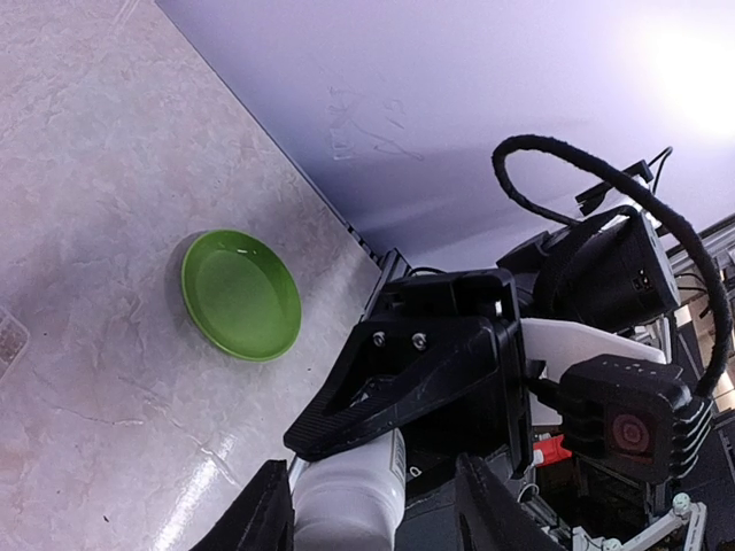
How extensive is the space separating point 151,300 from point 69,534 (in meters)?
0.22

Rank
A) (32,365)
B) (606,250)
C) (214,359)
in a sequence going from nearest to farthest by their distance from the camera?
(606,250) < (32,365) < (214,359)

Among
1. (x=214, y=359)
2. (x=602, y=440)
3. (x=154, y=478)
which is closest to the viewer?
(x=602, y=440)

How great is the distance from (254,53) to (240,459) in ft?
2.07

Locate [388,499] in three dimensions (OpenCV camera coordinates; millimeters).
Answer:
(5, 60, 98)

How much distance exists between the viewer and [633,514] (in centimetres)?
242.9

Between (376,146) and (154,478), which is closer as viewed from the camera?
(154,478)

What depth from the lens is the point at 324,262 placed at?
0.57 meters

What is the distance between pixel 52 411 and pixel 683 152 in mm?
863

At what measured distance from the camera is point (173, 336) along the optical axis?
341 mm

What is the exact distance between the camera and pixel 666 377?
9.7 centimetres

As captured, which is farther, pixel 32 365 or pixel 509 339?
pixel 32 365

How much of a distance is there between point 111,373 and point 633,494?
3.73 m

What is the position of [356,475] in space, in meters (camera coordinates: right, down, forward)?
(-0.003, 0.055, 0.102)

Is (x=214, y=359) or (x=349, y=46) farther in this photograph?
(x=349, y=46)

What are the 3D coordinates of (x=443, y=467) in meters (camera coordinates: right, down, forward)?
(0.028, 0.072, 0.140)

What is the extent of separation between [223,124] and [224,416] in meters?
0.40

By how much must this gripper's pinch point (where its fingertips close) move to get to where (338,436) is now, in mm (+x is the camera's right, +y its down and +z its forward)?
(-10, -3, 20)

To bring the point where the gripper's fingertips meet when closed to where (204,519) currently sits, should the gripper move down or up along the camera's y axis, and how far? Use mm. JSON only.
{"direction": "down", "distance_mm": 152}

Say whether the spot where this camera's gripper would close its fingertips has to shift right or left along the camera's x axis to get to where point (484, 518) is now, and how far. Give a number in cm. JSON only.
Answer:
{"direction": "right", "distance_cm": 2.2}

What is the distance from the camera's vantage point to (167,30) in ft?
1.69

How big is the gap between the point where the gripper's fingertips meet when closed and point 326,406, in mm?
39

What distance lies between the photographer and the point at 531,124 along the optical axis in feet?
1.88

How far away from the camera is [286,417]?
39.8 cm

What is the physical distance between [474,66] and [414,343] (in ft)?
1.79

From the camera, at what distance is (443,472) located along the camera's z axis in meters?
0.14

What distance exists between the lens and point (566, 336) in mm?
148
